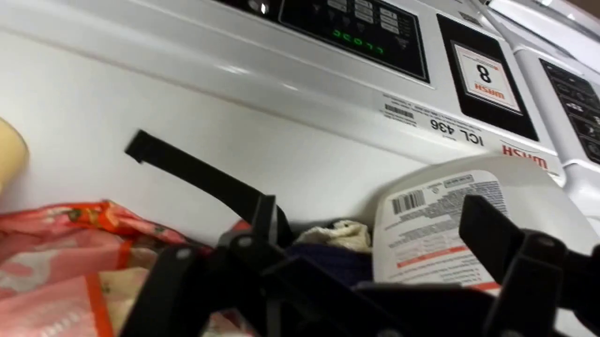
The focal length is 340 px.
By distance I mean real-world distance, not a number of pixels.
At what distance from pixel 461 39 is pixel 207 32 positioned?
350mm

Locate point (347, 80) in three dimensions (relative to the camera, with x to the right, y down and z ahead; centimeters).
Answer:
(4.2, -8.3, 32.2)

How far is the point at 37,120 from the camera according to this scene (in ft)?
1.11

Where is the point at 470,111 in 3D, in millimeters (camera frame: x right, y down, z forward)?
(183, -63, 375)

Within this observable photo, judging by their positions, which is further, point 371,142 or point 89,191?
point 89,191

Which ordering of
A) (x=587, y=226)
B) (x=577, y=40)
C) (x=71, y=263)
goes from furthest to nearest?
(x=577, y=40)
(x=71, y=263)
(x=587, y=226)

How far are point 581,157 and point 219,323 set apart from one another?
448mm

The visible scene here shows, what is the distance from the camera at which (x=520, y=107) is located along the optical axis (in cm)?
42.3

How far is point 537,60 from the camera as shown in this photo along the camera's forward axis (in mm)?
525

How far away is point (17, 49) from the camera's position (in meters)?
0.28

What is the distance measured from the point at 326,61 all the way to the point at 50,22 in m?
0.22

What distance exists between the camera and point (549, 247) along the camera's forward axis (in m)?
0.11

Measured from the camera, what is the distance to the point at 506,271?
0.13 meters

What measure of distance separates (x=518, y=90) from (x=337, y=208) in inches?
11.16

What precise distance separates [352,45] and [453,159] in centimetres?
15.7

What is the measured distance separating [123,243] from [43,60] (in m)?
0.23

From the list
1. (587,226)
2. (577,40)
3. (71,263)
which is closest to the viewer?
(587,226)

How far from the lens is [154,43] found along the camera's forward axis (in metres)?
0.27

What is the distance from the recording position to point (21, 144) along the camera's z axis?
0.36 metres

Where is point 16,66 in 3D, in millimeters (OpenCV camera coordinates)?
(-245, -88, 294)

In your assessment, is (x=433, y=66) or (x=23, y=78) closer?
(x=23, y=78)

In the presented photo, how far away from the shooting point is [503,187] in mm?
305

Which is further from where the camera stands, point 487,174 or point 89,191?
point 89,191
